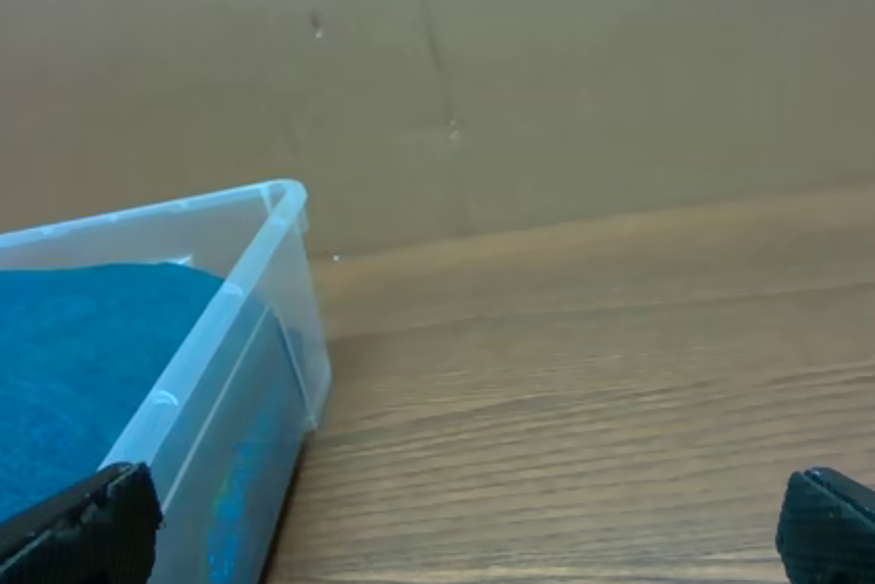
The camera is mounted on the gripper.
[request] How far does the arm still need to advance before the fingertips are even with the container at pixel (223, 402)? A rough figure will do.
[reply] 0.16 meters
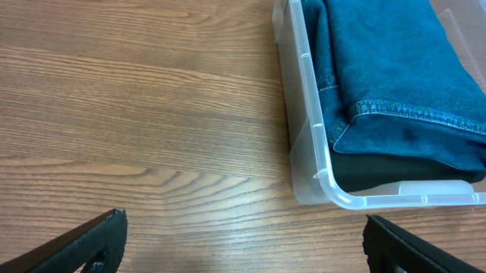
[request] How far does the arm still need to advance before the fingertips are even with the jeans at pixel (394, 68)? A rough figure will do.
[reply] 0.19 meters
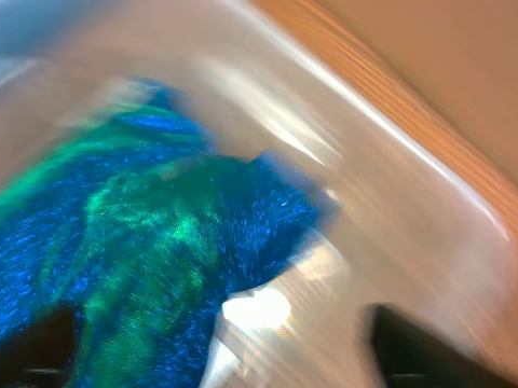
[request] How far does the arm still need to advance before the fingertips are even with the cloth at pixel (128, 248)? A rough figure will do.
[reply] 0.12 meters
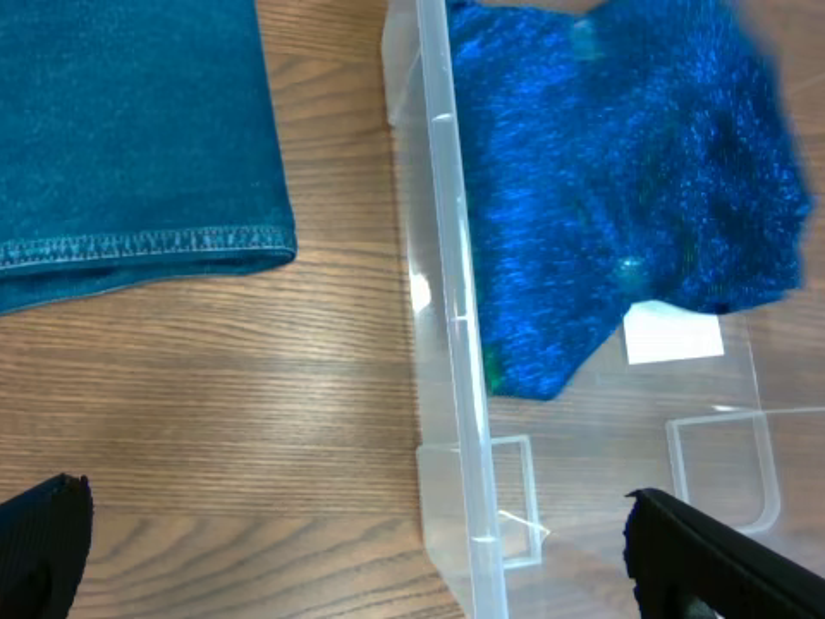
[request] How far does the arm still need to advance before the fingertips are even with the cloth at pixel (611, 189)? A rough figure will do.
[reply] 0.27 meters
